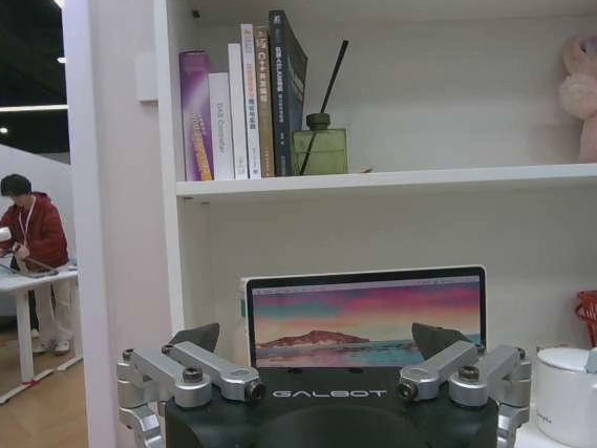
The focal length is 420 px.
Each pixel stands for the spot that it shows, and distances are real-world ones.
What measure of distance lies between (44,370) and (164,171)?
3.315 meters

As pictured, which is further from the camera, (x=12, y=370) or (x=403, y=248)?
(x=12, y=370)

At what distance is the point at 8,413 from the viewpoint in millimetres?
2391

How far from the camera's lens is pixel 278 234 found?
819mm

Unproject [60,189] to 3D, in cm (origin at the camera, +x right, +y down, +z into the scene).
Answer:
(-312.3, -45.2, 537.8)

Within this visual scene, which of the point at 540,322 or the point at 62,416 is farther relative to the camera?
the point at 62,416

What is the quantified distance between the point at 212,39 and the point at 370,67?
31.4 centimetres

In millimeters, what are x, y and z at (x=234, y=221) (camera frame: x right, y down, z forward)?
(-126, -3, 817)

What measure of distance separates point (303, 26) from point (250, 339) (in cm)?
62.0

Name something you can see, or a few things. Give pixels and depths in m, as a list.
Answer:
- laptop (367, 315): 0.512 m

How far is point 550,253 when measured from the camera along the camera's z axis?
33.08 inches

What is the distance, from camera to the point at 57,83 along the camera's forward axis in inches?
217.65

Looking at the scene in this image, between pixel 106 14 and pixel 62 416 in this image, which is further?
pixel 62 416

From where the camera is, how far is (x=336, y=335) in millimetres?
509

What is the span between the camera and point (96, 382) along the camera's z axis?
0.800 metres

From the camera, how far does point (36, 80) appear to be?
5.618m

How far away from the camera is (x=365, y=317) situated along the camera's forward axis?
1.678 ft

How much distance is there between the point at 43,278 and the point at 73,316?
1.674ft
